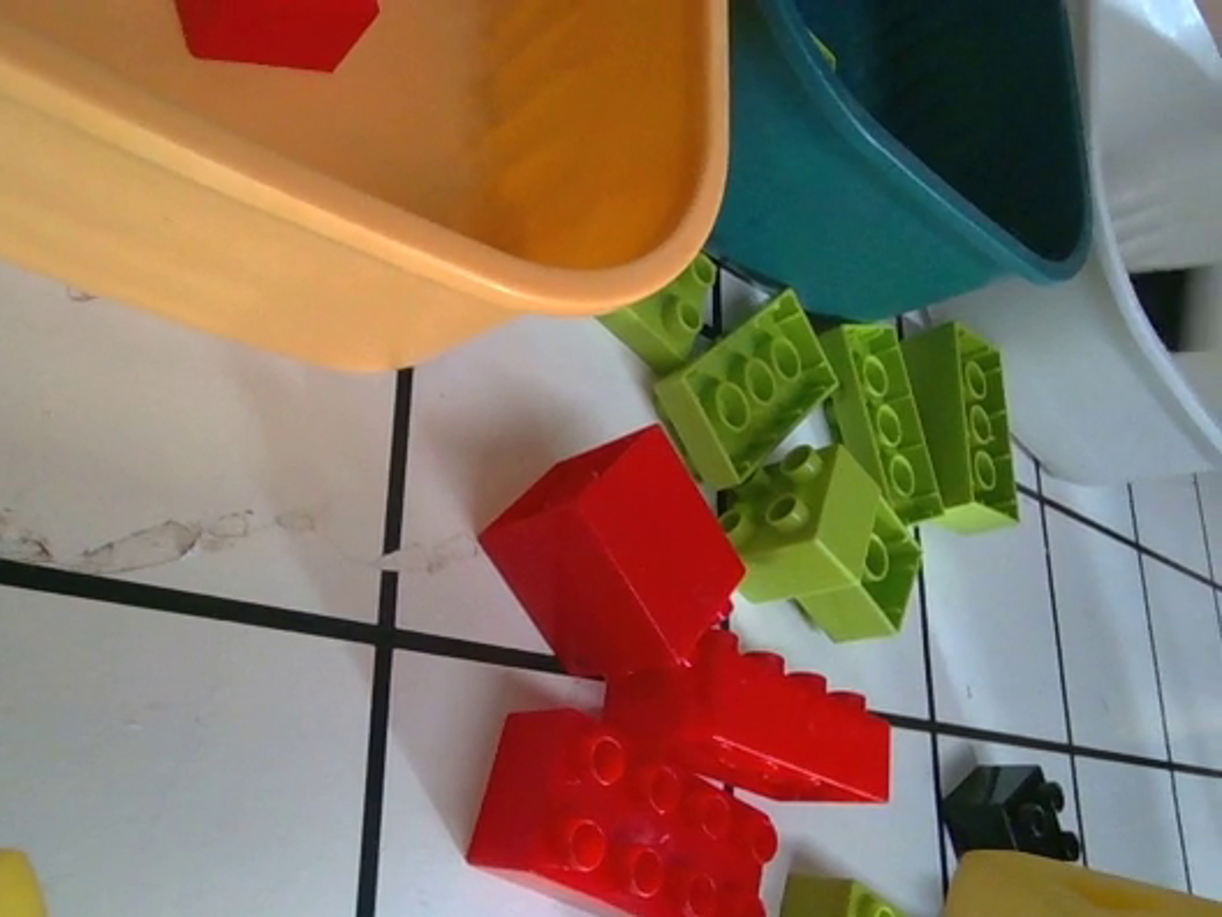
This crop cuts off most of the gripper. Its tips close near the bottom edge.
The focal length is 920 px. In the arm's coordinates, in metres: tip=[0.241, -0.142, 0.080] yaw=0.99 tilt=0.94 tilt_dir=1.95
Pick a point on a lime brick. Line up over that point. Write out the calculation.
Lime brick: at (730, 406)
Spot straight below the gripper: (217, 859)
Error right in the picture ≈ 0.127 m
Error up in the picture ≈ 0.111 m
Picture right, in the arm's axes = (cos(yaw), sin(yaw)) = (cos(0.99), sin(0.99)) = (0.549, 0.836)
Picture up, in the arm's axes = (-sin(yaw), cos(yaw)) = (-0.836, 0.549)
Move = error right × picture right + error up × picture up = 0.127 × (0.549, 0.836) + 0.111 × (-0.836, 0.549) = (-0.023, 0.167) m
Target = tip + move = (0.241, -0.142) + (-0.023, 0.167) = (0.218, 0.025) m
Distance to move = √((-0.023)² + 0.167²) = 0.169 m
Lined up to begin with (within 0.02 m)? 0.169 ≥ 0.02, so no
